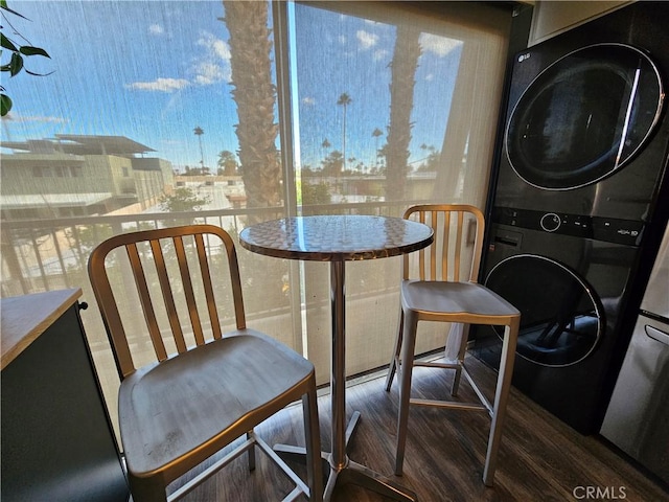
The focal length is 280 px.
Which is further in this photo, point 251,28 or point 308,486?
point 251,28

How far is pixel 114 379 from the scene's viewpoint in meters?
1.29

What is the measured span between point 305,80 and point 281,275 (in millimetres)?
954

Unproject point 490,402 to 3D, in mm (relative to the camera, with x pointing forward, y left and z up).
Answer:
(1641, -916, -886)

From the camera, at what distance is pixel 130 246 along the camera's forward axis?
906 millimetres

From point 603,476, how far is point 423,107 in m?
1.92

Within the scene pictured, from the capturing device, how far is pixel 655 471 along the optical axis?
117 cm

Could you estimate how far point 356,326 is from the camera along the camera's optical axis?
1728 mm

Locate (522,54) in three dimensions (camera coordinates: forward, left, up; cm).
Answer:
(150, -101, 105)

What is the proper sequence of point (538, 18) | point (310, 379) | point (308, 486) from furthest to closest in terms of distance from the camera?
point (538, 18)
point (308, 486)
point (310, 379)

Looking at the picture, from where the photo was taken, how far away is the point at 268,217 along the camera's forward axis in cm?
140

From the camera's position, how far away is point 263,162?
1.33m

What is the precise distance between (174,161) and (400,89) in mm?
1159

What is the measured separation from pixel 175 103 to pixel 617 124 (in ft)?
5.97

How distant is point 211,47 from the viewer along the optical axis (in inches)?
45.1

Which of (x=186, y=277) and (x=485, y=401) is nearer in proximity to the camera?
(x=186, y=277)

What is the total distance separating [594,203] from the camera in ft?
4.10

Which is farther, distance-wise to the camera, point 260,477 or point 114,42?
point 260,477

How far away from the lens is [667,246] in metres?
1.06

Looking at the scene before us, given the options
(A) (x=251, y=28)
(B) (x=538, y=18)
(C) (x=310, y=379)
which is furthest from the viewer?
(B) (x=538, y=18)

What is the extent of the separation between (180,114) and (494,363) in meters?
2.25

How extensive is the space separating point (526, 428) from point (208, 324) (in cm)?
174

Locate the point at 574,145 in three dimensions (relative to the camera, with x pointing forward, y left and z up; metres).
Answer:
(1.31, -1.12, 0.49)
